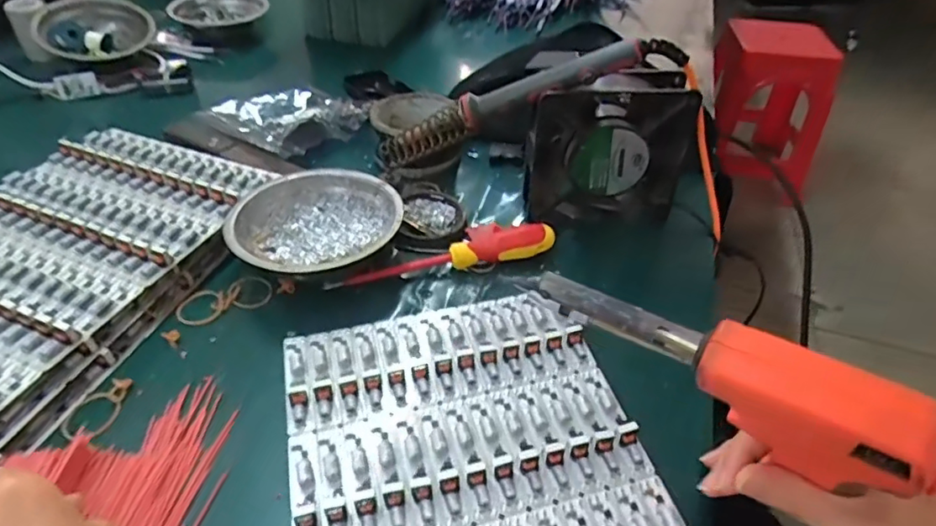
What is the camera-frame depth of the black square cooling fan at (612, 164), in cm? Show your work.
Edges: (525, 144), (694, 143)
Real size across the view ~ 14.2 cm
Size in the image = sqrt((694 - 525)**2 + (144 - 143)**2) = 169 px
Focal length ~ 570 px
Depth = focal length * real size / size in the image = 570 * 14.2 / 169 = 47.9 cm
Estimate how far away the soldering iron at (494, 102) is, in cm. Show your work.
Edges: (379, 154), (640, 40)
Real size across the view ~ 23.1 cm
Size in the image = sqrt((640 - 379)**2 + (154 - 40)**2) = 285 px
Depth = focal length * real size / size in the image = 570 * 23.1 / 285 = 46.2 cm
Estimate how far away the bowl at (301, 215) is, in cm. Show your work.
Edges: (223, 237), (403, 204)
Real size across the view ~ 14.6 cm
Size in the image = sqrt((403 - 223)**2 + (237 - 204)**2) = 183 px
Depth = focal length * real size / size in the image = 570 * 14.6 / 183 = 45.5 cm
